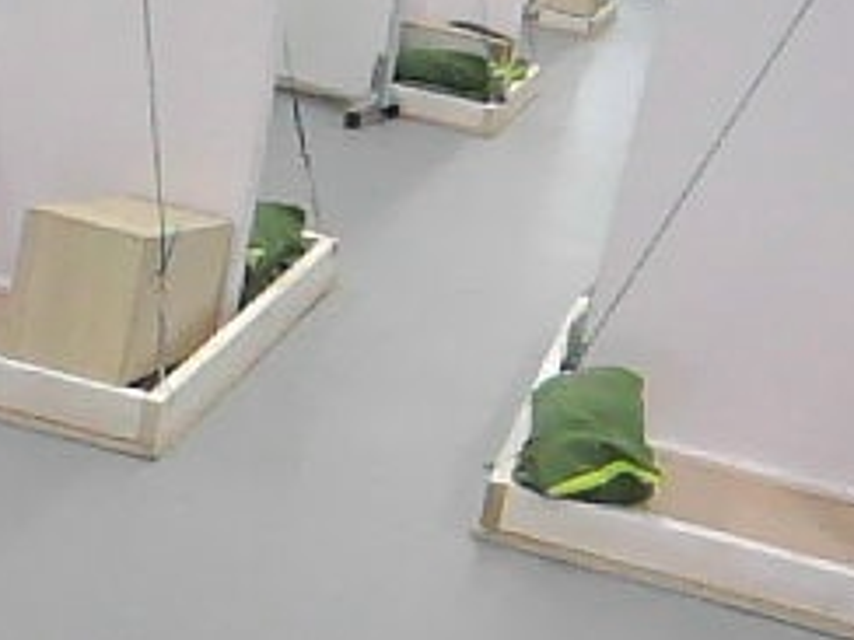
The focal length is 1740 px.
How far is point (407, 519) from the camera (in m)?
2.638
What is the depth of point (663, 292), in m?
2.998
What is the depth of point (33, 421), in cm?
272.2
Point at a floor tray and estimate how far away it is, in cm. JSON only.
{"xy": [705, 561], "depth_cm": 259.0}
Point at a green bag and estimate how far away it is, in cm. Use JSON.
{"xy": [586, 435], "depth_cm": 261.6}
